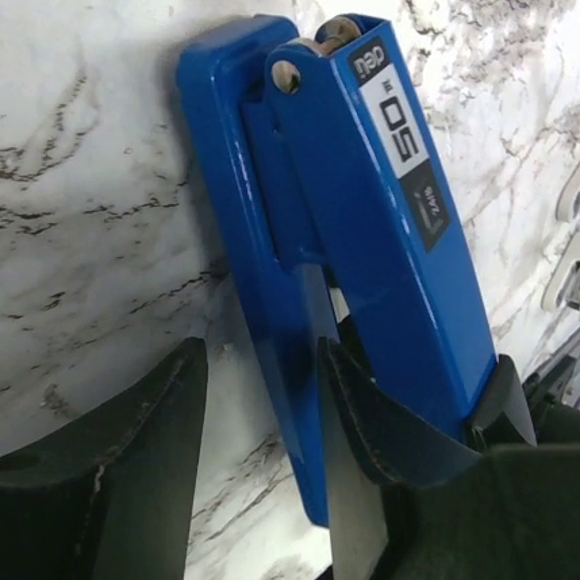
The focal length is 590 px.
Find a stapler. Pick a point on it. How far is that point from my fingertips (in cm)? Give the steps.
Where the fingertips would meet: at (259, 350), depth ~ 14.9 cm
Stapler: at (331, 200), depth ~ 10.1 cm
Ahead = object depth - fingertip depth = 10.1 - 14.9 = -4.8 cm
Right of the fingertips ~ 1.5 cm
Down from the fingertips ~ -3.2 cm
Total distance = sqrt(ahead**2 + right**2 + down**2) = sqrt((-4.8)**2 + 1.5**2 + (-3.2)**2) = 6.0 cm
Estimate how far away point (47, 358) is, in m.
0.119
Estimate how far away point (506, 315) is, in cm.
36.1
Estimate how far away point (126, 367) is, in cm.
13.6
